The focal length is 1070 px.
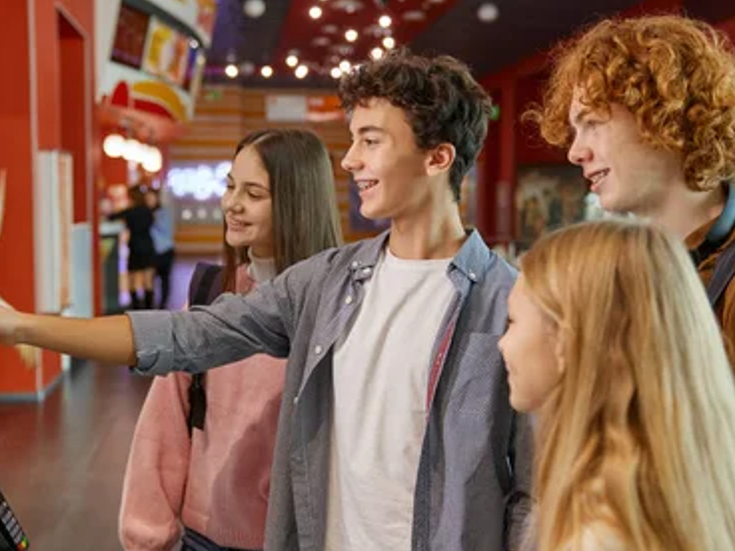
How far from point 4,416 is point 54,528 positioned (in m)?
2.58

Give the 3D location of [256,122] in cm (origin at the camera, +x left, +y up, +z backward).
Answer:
(273, 376, -2660)

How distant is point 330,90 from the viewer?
2545 centimetres

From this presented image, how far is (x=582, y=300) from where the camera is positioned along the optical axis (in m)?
1.12

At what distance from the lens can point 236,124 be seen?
26.4 metres

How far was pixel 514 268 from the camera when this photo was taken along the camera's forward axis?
1716 mm

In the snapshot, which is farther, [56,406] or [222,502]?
[56,406]

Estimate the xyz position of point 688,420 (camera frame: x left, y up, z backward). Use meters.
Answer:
(-0.32, -0.15, -1.08)

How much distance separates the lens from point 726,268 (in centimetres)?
143

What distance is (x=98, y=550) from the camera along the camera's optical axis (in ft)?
14.3

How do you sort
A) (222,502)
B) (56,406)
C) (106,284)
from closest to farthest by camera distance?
(222,502) → (56,406) → (106,284)

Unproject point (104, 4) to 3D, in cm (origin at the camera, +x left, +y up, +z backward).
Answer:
(249, 256, -1028)

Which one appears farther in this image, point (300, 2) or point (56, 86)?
point (300, 2)

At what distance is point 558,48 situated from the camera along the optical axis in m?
1.99

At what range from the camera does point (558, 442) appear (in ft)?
3.72

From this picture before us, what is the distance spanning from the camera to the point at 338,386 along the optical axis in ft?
5.49

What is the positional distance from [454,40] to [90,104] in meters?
8.14

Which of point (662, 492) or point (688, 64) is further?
point (688, 64)

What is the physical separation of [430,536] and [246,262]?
2.81 ft

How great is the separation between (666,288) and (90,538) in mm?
3859

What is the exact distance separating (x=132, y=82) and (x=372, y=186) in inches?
397

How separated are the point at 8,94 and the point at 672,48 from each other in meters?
6.49

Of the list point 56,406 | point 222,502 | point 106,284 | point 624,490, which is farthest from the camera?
point 106,284
